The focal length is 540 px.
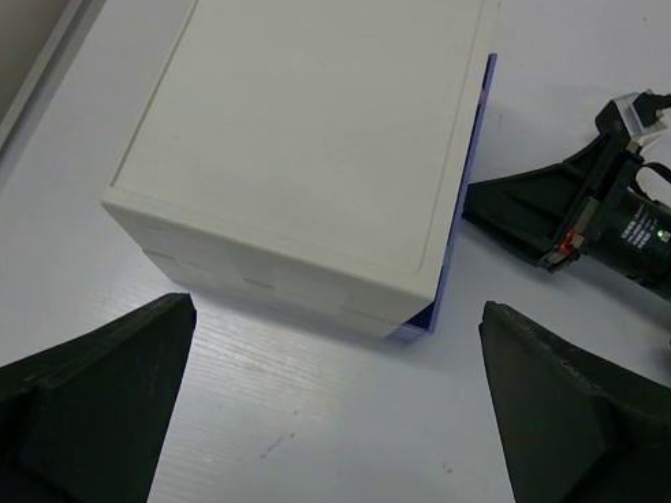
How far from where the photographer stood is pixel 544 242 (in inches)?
14.67

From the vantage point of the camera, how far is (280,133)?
0.277 m

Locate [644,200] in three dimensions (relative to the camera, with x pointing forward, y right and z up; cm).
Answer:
(36.1, 21.3, 3.5)

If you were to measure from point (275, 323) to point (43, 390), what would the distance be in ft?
1.078

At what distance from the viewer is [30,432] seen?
3.10 inches

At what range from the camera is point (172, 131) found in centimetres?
27.3

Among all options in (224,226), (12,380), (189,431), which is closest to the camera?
(12,380)

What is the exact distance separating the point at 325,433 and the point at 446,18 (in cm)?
28.8

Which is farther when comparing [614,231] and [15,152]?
[15,152]

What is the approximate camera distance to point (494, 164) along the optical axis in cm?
46.1

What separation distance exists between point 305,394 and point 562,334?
209 mm

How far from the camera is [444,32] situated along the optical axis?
0.995ft

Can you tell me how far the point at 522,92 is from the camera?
486mm

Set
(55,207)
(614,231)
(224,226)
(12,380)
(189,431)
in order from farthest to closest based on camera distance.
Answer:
(55,207), (189,431), (614,231), (224,226), (12,380)

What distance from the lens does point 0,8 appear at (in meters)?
0.452

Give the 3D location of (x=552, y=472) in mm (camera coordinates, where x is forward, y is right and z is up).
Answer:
(95, 39, -40)

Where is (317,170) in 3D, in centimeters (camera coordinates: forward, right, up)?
(27.3, -0.9, 4.1)

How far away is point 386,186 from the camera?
0.895 ft

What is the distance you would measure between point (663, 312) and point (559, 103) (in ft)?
0.674

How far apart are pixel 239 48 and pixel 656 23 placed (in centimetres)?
45.6

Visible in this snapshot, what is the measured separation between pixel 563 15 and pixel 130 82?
412 millimetres

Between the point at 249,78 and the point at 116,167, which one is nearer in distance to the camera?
the point at 116,167

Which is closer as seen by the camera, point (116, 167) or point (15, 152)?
point (116, 167)
